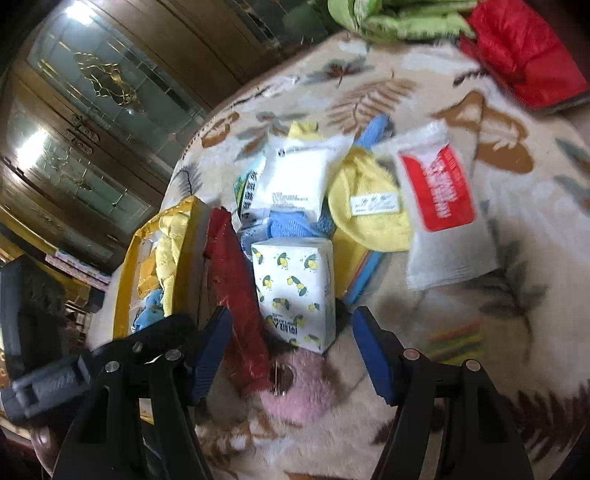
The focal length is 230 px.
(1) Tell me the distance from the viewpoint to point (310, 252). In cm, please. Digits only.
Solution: 12.8
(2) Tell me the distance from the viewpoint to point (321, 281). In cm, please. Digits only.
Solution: 12.9
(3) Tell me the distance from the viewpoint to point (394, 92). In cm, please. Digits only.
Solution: 23.2
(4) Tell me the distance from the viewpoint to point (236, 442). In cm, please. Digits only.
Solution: 12.4
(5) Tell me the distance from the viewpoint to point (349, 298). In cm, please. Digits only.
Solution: 15.3
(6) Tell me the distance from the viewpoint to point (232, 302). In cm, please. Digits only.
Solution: 16.2
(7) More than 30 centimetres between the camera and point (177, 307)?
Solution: no
